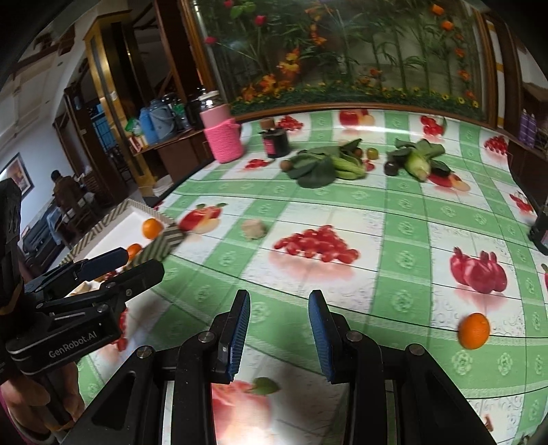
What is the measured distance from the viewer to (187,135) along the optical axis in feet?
4.219

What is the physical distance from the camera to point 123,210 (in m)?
0.376

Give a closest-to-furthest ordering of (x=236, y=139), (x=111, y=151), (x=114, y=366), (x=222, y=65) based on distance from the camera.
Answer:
(x=114, y=366) < (x=236, y=139) < (x=222, y=65) < (x=111, y=151)

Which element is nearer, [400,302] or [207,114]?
[400,302]

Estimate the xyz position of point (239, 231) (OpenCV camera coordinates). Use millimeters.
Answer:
(-49, -16, 281)

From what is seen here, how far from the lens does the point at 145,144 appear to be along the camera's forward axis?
1.513 m

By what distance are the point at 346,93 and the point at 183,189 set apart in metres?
1.097

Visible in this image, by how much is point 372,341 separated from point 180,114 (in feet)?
5.869

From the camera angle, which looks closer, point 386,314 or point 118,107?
point 386,314

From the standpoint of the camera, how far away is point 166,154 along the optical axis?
4.716ft

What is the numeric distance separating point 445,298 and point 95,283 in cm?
47.5

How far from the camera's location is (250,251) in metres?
0.249

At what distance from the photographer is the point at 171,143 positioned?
52.69 inches

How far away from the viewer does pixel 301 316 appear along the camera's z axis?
0.176 metres

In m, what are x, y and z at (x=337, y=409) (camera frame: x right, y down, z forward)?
(0.044, 0.117, 0.111)

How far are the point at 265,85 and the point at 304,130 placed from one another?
85.7 centimetres

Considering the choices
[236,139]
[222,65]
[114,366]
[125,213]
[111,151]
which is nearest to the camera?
[114,366]

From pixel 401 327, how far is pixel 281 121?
577mm

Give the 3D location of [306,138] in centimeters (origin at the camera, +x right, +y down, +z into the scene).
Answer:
(8.0, -27.1, 49.6)

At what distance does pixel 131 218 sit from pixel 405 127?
2.154ft

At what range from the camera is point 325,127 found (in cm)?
47.8

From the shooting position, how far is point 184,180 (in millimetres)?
471

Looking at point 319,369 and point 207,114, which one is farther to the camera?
point 207,114
